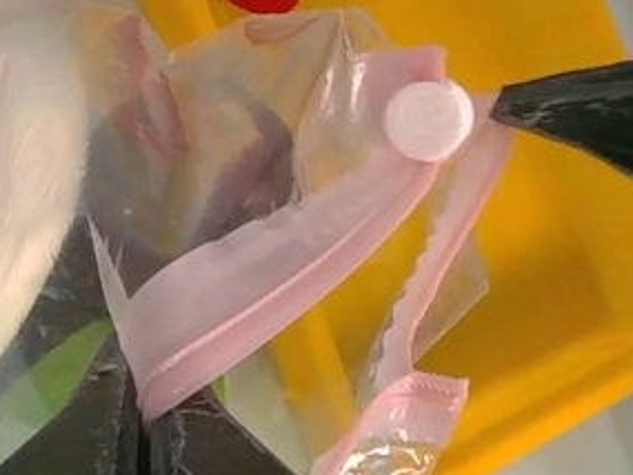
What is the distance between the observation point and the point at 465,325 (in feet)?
1.723

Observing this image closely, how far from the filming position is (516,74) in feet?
1.865

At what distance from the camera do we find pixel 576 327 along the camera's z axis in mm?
562

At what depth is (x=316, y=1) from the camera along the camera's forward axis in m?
0.513

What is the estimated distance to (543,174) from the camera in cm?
57.5

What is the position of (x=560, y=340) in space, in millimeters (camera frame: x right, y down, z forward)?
(130, 56, 552)

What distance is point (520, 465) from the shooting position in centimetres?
53.3

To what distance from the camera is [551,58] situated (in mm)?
555

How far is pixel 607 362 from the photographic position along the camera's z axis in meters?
0.524

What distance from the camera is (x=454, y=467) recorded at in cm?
43.5
